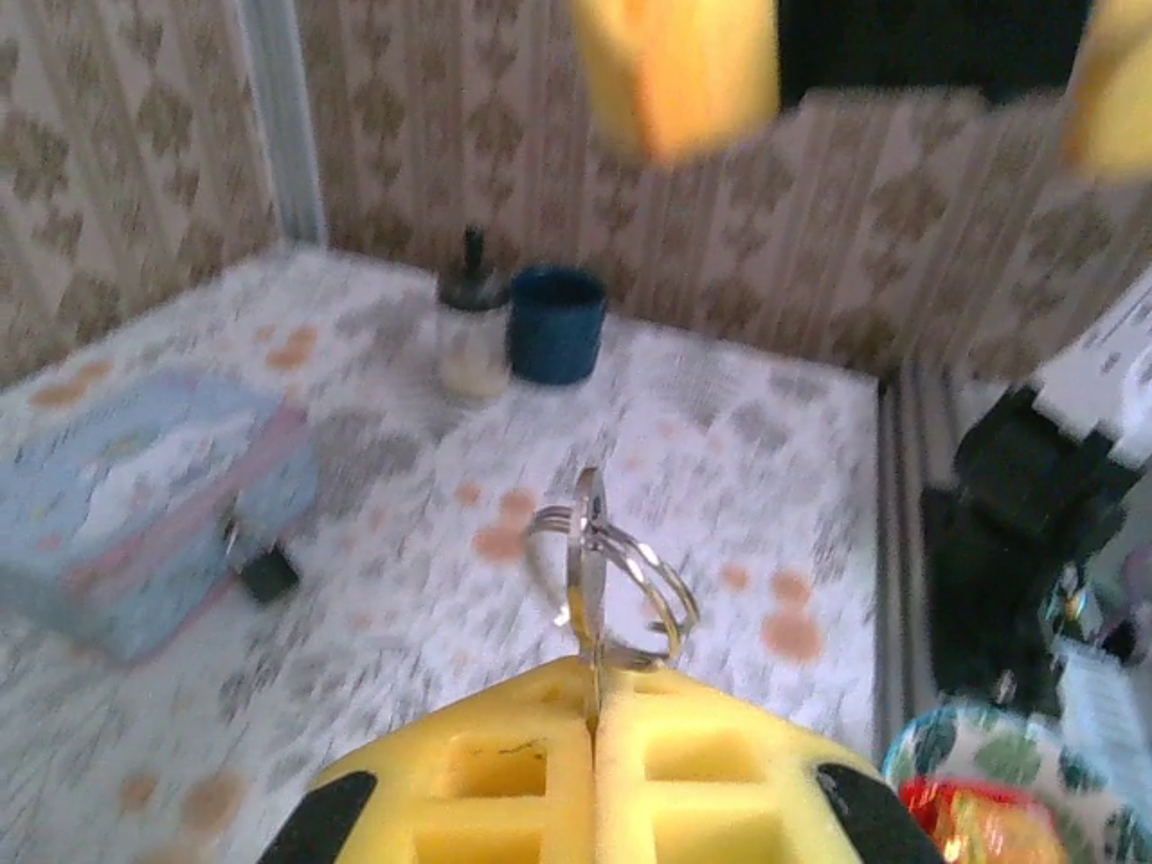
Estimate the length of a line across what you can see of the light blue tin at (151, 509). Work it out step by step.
True span ≈ 14.3 cm
Opposite edges: (69, 420), (219, 583)
Span in pixels = √((219 - 69)² + (583 - 420)²) = 222 px
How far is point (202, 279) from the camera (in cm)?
77.1
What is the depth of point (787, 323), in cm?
75.7
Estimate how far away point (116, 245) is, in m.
0.66
